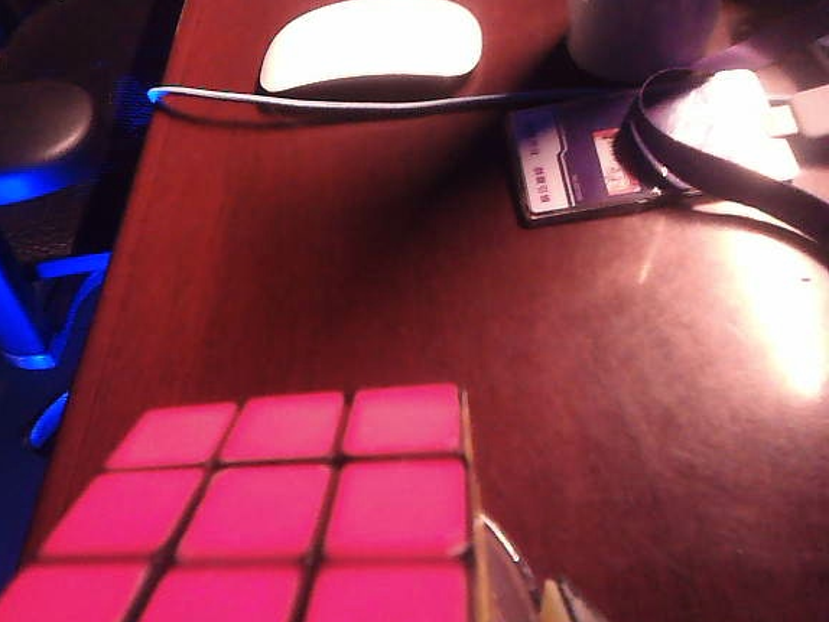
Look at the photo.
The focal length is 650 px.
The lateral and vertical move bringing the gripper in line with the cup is 11.3 centimetres right and 4.3 centimetres up.
